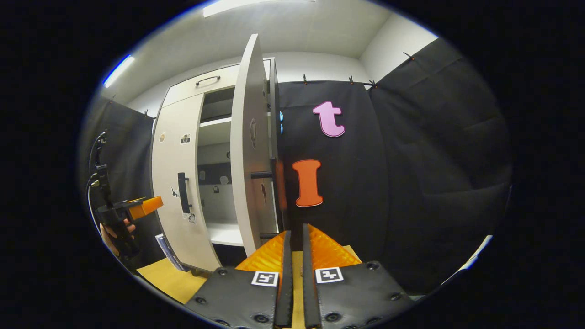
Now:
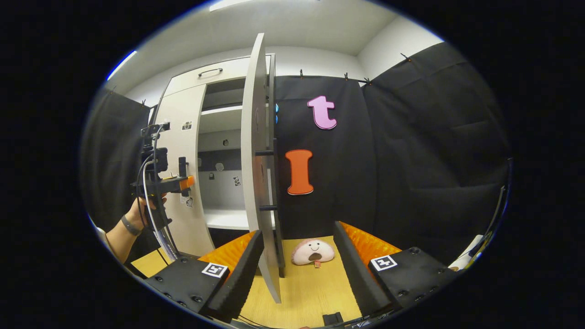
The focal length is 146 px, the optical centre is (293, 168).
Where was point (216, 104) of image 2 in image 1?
[217, 115]
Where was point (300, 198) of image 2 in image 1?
[310, 209]
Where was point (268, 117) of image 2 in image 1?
[270, 127]
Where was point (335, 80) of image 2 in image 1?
[340, 84]
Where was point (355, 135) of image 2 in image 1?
[365, 142]
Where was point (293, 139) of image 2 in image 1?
[300, 149]
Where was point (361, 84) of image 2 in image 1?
[367, 87]
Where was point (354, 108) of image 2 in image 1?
[362, 113]
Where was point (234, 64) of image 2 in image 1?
[232, 70]
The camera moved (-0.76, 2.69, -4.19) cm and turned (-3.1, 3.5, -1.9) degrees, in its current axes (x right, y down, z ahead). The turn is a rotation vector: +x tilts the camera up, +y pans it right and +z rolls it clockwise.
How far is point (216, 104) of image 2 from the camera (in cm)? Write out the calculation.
In image 1: (217, 115)
Lens distortion: too large to triangulate
Depth by eye ≈ 68.7 cm
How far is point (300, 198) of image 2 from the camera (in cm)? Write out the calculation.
In image 1: (310, 209)
Lens distortion: too large to triangulate
Depth by eye ≈ 92.4 cm
